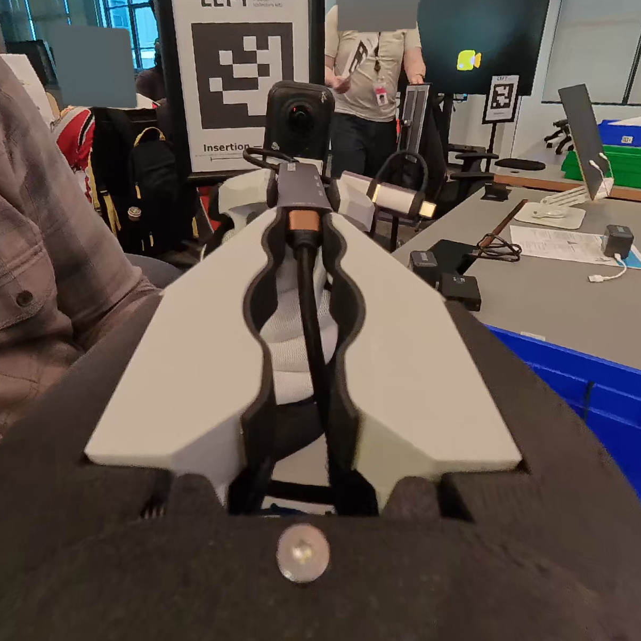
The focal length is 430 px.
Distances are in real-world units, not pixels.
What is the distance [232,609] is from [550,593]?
0.113ft

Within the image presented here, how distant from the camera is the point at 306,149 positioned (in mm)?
278

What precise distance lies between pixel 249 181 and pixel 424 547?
14.2 cm

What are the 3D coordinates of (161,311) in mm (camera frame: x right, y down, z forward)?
(-34, -3, 90)

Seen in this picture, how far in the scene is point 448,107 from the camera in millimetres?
3280

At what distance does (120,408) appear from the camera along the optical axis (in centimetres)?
7.2

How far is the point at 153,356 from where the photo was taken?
0.080m

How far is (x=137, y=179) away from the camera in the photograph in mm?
1484

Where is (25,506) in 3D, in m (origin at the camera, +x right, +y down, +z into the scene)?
(-0.040, 0.024, 0.060)

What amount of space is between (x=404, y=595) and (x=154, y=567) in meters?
0.028

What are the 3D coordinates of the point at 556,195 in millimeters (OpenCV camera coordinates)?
(723, -403, 1312)

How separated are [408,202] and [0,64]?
1.190 ft

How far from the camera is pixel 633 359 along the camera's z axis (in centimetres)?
68.9

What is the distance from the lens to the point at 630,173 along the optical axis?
1429 mm

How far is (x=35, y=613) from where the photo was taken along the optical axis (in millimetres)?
48

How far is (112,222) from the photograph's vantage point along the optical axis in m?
1.597
